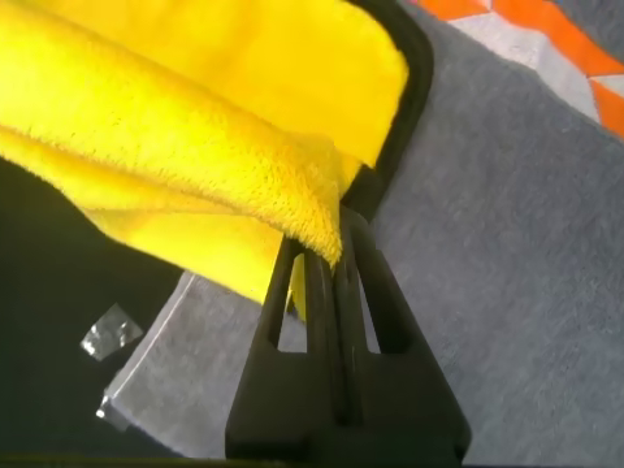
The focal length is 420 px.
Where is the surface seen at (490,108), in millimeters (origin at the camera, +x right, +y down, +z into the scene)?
(87, -61, 211)

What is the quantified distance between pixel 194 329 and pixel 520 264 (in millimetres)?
167

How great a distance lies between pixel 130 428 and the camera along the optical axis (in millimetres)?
212

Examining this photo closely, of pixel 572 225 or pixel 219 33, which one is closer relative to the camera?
pixel 219 33

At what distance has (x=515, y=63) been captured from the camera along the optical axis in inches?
8.24

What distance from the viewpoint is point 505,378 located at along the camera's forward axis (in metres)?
0.218

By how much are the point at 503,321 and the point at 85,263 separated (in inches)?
8.38

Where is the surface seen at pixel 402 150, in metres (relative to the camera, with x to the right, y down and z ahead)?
(0.043, -0.041, 0.207)

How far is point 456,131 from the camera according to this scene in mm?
211

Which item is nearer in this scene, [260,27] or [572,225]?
[260,27]

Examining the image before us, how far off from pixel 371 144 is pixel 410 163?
0.022 m

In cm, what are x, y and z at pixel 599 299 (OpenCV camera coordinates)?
(14.5, 3.3, 21.9)

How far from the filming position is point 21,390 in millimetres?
207

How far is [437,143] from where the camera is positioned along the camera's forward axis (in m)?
0.212

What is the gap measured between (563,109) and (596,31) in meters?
0.039

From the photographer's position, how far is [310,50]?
0.656 feet

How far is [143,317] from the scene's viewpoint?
0.209m

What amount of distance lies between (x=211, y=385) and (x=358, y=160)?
0.134 m

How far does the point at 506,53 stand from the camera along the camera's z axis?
0.209 m

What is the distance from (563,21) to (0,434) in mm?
351

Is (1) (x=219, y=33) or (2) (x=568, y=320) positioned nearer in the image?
(1) (x=219, y=33)
